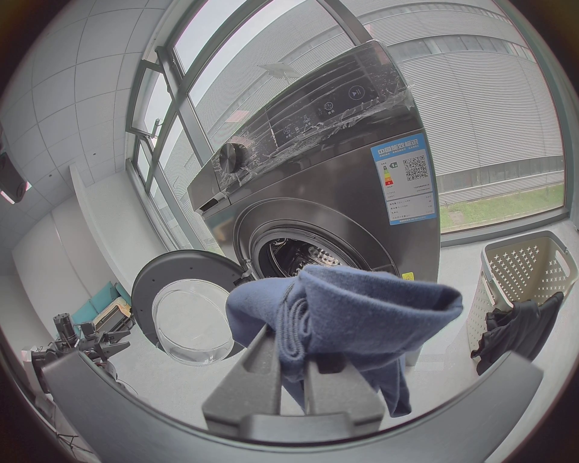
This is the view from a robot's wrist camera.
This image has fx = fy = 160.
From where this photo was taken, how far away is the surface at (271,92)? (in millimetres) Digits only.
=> 820
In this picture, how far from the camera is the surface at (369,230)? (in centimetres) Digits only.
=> 22.1
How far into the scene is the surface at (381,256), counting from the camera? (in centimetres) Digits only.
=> 23.5
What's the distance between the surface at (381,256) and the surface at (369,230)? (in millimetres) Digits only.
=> 55
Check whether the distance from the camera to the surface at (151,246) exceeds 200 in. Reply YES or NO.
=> NO.
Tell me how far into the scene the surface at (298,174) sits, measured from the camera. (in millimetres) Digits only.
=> 232
